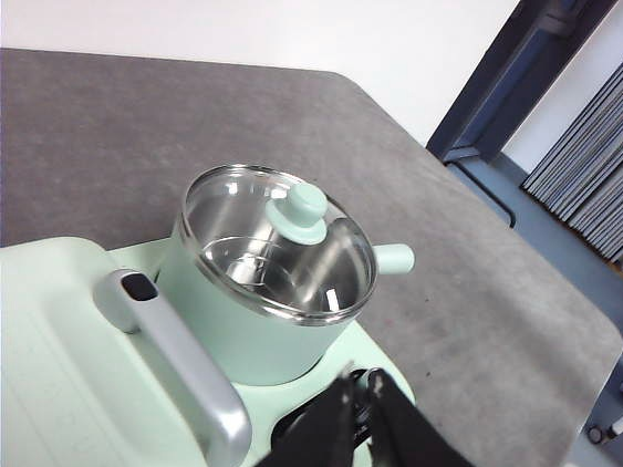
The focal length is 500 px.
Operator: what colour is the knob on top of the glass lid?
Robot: pale mint green
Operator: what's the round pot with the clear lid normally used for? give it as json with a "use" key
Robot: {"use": "cooking food"}
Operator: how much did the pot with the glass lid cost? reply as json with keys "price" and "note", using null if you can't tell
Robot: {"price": null, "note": "can't tell the price from the photo"}
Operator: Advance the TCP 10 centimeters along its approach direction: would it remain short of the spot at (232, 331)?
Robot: yep
